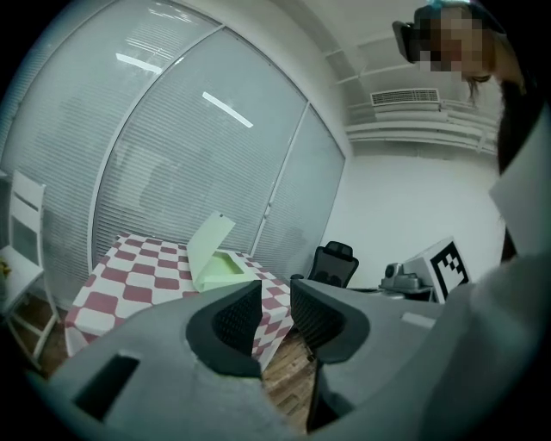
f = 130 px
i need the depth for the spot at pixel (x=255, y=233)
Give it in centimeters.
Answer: ~106.4 centimeters
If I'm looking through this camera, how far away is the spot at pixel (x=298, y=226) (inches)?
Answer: ~54.9 inches
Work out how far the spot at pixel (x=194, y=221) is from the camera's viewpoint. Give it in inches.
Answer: ~28.7 inches
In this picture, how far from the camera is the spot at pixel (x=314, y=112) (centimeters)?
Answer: ~120.9 centimeters
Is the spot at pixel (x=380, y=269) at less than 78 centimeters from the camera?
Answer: nope
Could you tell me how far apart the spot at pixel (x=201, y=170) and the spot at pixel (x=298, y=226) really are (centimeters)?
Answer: ~105.5 centimeters
